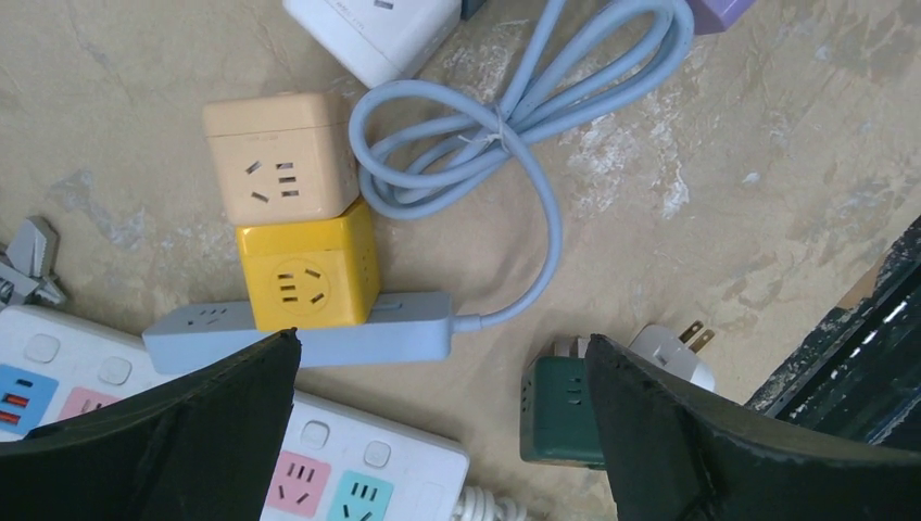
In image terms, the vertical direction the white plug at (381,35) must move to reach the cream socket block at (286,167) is down.
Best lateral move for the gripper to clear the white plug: right.
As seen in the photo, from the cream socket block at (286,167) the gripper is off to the right.
